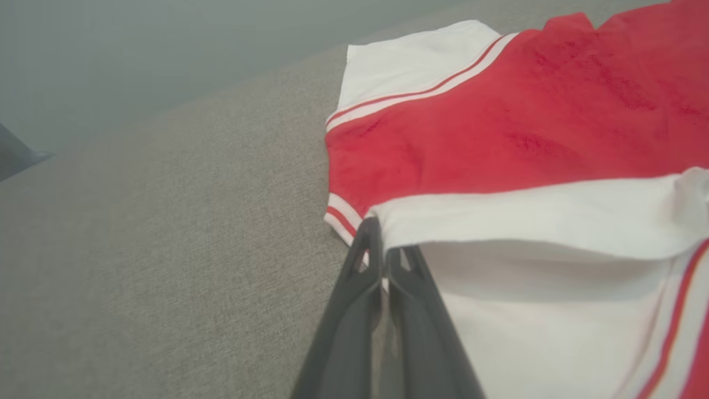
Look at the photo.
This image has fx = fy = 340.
<question>How far is pixel 272,28 from me, looking through this camera?
(1) 130.6 cm
(2) 56.6 cm
(3) 86.0 cm
(4) 37.3 cm</question>
<answer>2</answer>
<question>In terms of distance to the camera, which is greater: pixel 470,292 or pixel 295,121?
(1) pixel 470,292
(2) pixel 295,121</question>
<answer>2</answer>
<question>Depth comparison between pixel 130,259 and pixel 337,22: which is farther?
(1) pixel 337,22
(2) pixel 130,259</question>
<answer>1</answer>
<question>Can you tell how much farther the camera is from pixel 159,247 than from pixel 143,377?
(1) 9.3 cm
(2) 39.6 cm
(3) 4.5 cm
(4) 19.2 cm</question>
<answer>3</answer>
<question>Give the 3D distance separating pixel 272,28 and pixel 143,377.
(1) 54.5 cm
(2) 89.4 cm
(3) 20.2 cm
(4) 33.2 cm</question>
<answer>1</answer>
<question>How long would a straight line from pixel 337,22 to pixel 130,259 be?
(1) 52.5 cm
(2) 37.4 cm</question>
<answer>1</answer>
